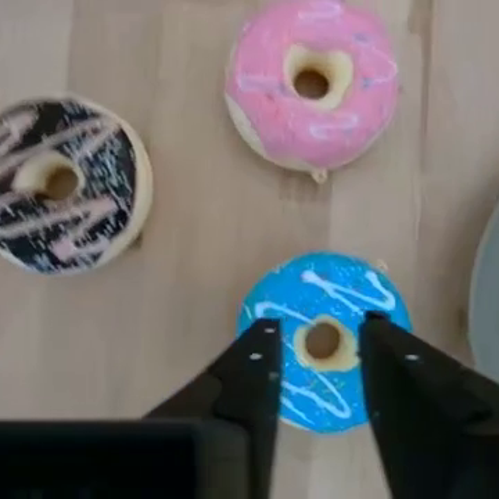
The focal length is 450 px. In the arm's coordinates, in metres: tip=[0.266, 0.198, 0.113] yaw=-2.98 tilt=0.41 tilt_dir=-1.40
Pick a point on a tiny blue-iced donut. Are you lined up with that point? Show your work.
Tiny blue-iced donut: pixel (319, 291)
Where the gripper would land: (300, 301)
Offset right in the image: about 0.008 m
Offset up in the image: about 0.005 m
Image right, in the arm's axes = (cos(yaw), sin(yaw)) = (cos(-2.98), sin(-2.98)) = (-0.987, -0.161)
Image up, in the arm's axes = (-sin(yaw), cos(yaw)) = (0.161, -0.987)
Move = offset right * image right + offset up * image up = 0.008 * (-0.987, -0.161) + 0.005 * (0.161, -0.987) = (-0.007, -0.006) m
Target = tip + move = (0.266, 0.198) + (-0.007, -0.006) = (0.259, 0.192) m
Distance to move = sqrt((-0.007)^2 + (-0.006)^2) = 0.009 m
Lined up (within 0.02 m)? 0.009 < 0.02, so yes
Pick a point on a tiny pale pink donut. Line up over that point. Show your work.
Tiny pale pink donut: pixel (309, 133)
Where the gripper would land: (300, 301)
Offset right in the image: about 0.003 m
Offset up in the image: about 0.075 m
Image right, in the arm's axes = (cos(yaw), sin(yaw)) = (cos(-2.98), sin(-2.98)) = (-0.987, -0.161)
Image up, in the arm's axes = (-sin(yaw), cos(yaw)) = (0.161, -0.987)
Move = offset right * image right + offset up * image up = 0.003 * (-0.987, -0.161) + 0.075 * (0.161, -0.987) = (0.009, -0.075) m
Target = tip + move = (0.266, 0.198) + (0.009, -0.075) = (0.275, 0.123) m
Distance to move = sqrt(0.009^2 + (-0.075)^2) = 0.076 m
Lined up before moving (within 0.02 m)? 0.076 >= 0.02, so no
